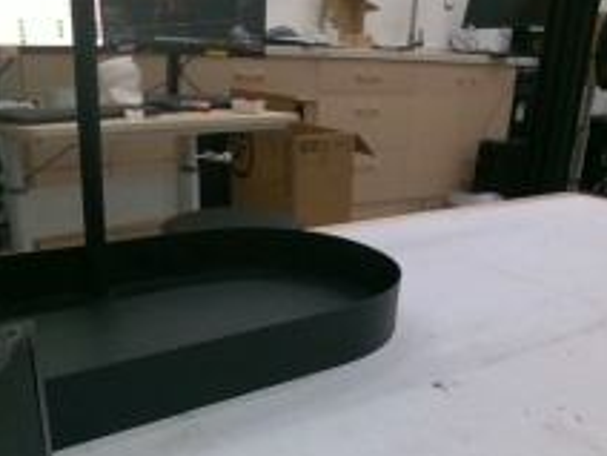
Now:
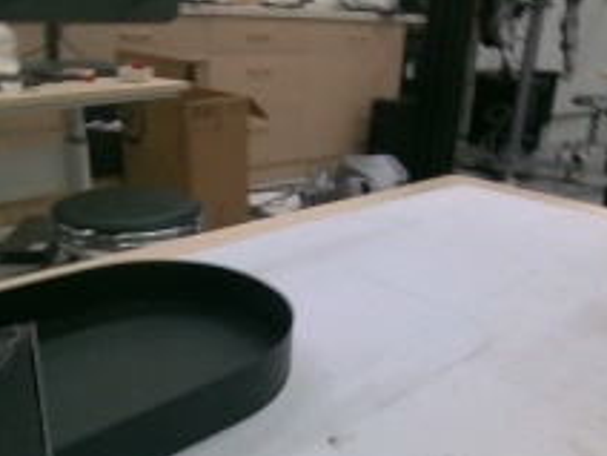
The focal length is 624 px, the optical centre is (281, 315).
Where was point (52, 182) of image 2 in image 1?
[164, 207]
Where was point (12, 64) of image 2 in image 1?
[136, 97]
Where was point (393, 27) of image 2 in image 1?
[505, 69]
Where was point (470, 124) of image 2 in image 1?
[583, 170]
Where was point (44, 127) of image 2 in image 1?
[160, 158]
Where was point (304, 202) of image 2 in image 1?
hidden
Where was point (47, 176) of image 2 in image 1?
[159, 202]
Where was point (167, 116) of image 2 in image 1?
[275, 150]
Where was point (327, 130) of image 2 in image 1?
[432, 171]
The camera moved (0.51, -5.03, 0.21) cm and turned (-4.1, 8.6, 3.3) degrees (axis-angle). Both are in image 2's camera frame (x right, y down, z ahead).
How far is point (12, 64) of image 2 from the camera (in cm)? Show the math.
In image 1: (136, 97)
Lens distortion: small
With the camera's turn undone = (136, 97) rotated by (4.1, -8.6, -3.3) degrees = (12, 45)
Disparity in y = 45 - 64 = -19 px
Pixels from centre = 45 - 315 = -270 px
Depth = (focal length * move down - pixels from centre * move ahead) / disparity = (624 * (-5.03) - (-270) * 0.21) / (-19) = (-3138.72 - (-56.7)) / (-19) = -3082.02 / (-19) = 162.2 cm
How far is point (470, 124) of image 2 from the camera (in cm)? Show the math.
In image 1: (583, 170)
Lens distortion: small
With the camera's turn undone = (583, 170) rotated by (4.1, -8.6, -3.3) degrees = (470, 118)
Disparity in y = 118 - 124 = -6 px, too small to triangulate
Estimated depth: about 373.9 cm
